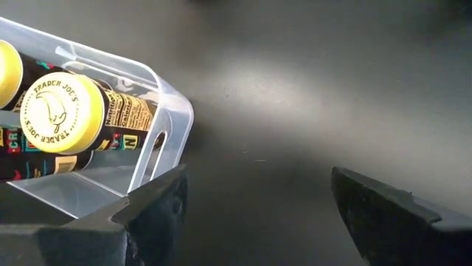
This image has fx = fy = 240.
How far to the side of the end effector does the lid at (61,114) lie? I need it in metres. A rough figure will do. left: 0.12
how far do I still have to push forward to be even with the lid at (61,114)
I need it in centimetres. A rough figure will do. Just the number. 4
